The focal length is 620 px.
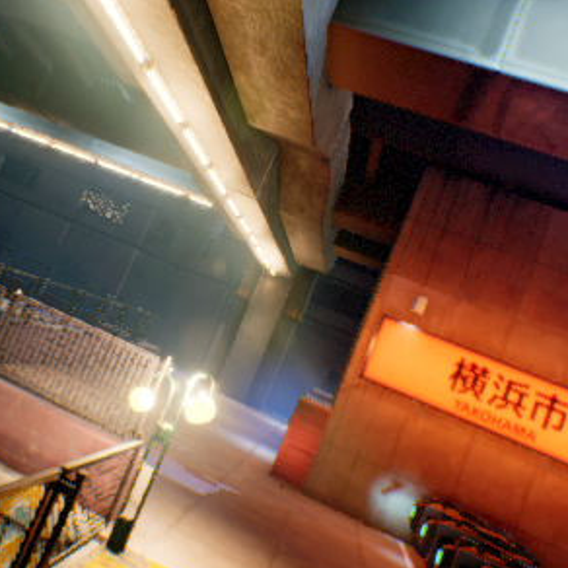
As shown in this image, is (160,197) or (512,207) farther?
(160,197)

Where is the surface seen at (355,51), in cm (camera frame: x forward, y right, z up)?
(969, 110, 370)

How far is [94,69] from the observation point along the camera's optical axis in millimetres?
20376

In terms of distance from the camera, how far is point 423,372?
51.5ft

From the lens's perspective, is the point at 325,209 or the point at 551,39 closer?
the point at 551,39

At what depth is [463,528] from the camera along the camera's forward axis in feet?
42.8

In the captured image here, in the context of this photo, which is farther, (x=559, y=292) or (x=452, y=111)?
(x=559, y=292)

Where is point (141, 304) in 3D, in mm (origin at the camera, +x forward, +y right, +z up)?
(43623, -10247, -1330)

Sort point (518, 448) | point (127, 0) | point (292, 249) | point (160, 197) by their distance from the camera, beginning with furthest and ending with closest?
point (160, 197), point (292, 249), point (518, 448), point (127, 0)

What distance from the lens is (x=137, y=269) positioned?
42735 mm

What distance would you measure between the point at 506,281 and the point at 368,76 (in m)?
7.72

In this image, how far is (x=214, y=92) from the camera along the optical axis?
9802 mm

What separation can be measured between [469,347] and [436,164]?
4933 millimetres

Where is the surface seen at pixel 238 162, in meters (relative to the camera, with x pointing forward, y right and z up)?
(13.04, -1.00, 2.62)

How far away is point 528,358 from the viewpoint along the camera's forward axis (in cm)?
1575

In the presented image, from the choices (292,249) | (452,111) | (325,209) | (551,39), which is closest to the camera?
(551,39)

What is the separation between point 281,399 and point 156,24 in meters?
34.5

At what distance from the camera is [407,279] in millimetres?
16205

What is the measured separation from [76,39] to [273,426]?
53.4 feet

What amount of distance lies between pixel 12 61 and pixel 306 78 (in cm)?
1719

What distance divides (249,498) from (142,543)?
4.86 m

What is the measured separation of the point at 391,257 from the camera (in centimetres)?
1631

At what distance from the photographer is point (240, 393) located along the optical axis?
1156 inches
